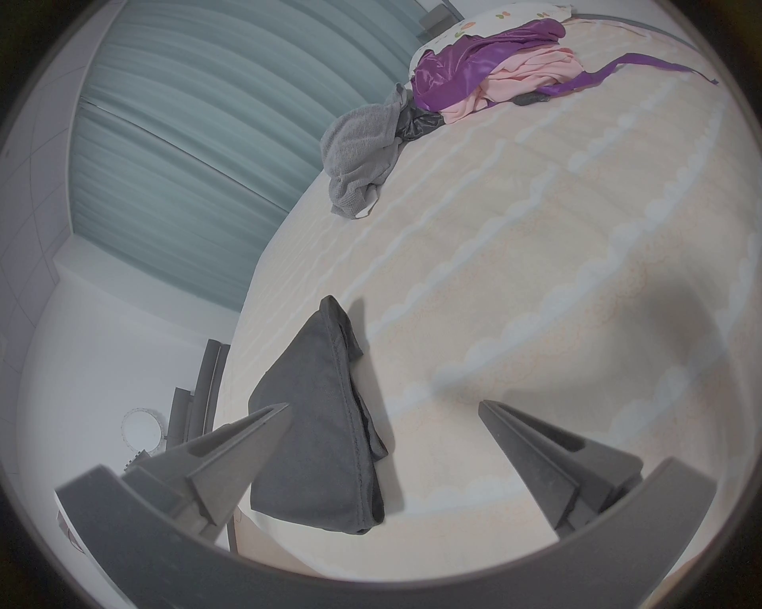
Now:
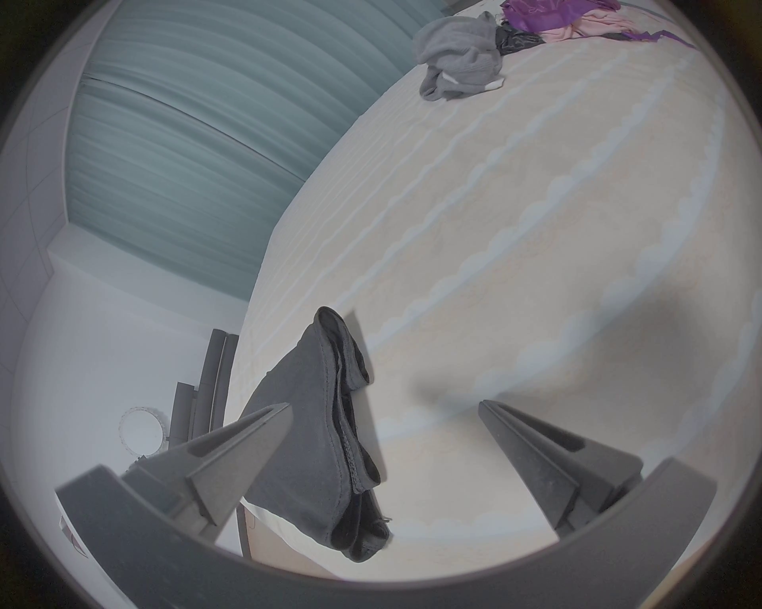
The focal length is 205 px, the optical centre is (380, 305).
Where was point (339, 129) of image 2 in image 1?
[315, 163]
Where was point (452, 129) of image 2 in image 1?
[324, 262]
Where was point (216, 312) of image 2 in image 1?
[211, 322]
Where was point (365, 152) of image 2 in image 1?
[304, 232]
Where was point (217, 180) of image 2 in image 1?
[208, 208]
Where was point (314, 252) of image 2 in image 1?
[263, 321]
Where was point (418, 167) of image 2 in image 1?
[303, 292]
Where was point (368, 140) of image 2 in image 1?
[310, 215]
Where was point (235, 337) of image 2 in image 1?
[227, 346]
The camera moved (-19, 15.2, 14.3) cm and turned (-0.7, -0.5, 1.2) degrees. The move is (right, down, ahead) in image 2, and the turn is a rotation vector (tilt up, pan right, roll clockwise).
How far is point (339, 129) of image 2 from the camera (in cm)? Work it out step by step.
Match in image 1: (315, 163)
Lens distortion: too large to triangulate
Depth ≈ 106.3 cm
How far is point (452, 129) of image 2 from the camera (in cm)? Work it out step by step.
Match in image 1: (324, 262)
Lens distortion: too large to triangulate
Depth ≈ 20.8 cm
